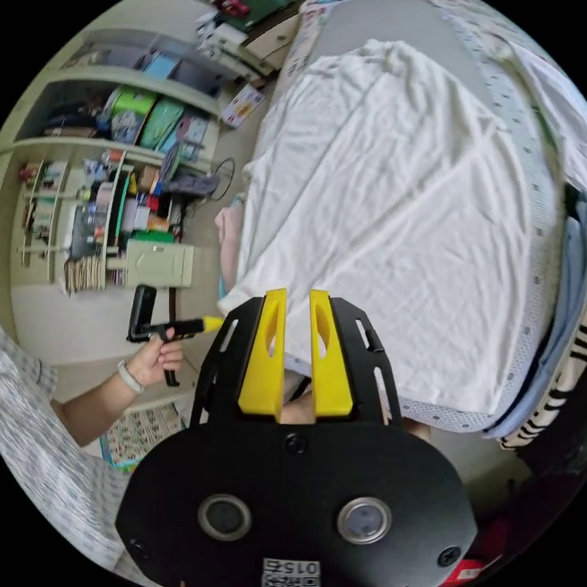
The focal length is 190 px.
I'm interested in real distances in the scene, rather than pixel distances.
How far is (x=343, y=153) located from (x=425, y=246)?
0.195 metres

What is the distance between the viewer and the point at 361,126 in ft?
0.772

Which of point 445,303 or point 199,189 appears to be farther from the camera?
point 199,189

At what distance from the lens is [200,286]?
168.2 cm

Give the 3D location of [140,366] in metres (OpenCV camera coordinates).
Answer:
(-0.290, 0.135, 0.285)

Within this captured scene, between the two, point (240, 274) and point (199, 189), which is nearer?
point (240, 274)

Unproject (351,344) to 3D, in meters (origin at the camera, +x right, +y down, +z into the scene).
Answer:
(0.025, 0.022, 0.080)

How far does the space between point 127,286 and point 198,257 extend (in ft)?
2.355

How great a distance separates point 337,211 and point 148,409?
1.963m

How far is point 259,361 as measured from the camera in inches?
2.99

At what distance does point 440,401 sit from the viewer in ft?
0.613

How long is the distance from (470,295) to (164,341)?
1.520 feet

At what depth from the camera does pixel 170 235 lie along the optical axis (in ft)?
5.545

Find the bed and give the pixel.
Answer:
(538, 188)

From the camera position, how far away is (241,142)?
1248mm

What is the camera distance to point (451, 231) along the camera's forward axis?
18.1 cm

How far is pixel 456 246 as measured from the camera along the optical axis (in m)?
0.178

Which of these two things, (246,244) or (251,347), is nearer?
(251,347)
